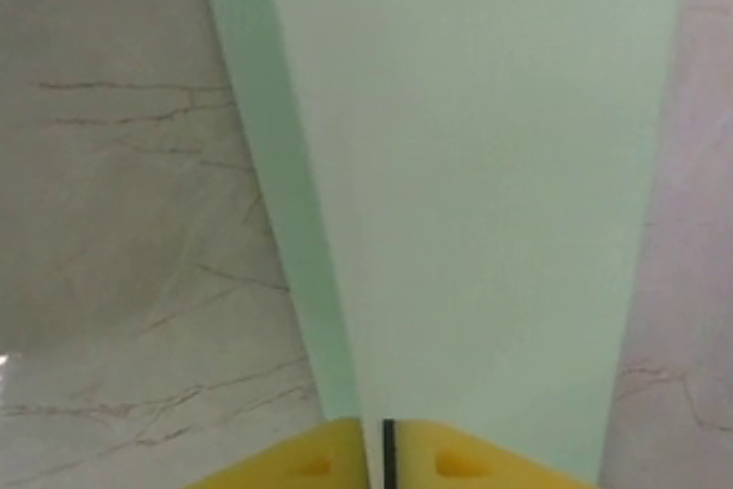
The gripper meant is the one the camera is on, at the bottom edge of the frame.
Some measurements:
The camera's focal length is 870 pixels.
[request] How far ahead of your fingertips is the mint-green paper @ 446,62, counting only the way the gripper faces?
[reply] about 4.4 centimeters
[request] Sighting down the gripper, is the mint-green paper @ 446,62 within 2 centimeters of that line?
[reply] nope
